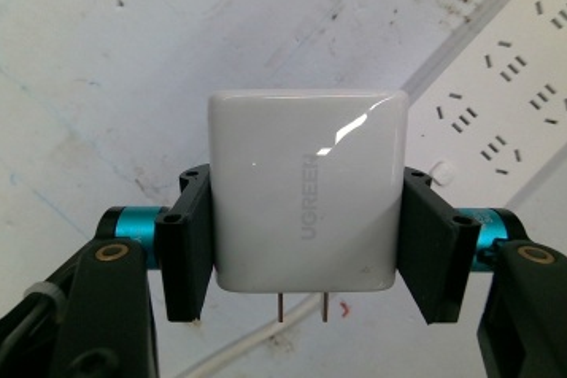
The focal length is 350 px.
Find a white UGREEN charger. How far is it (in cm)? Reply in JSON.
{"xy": [305, 145], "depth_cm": 8.5}
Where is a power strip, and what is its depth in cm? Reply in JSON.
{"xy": [516, 96], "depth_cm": 20.9}
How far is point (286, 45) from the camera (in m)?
0.239
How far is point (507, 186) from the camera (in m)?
0.213
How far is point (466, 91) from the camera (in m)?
0.210
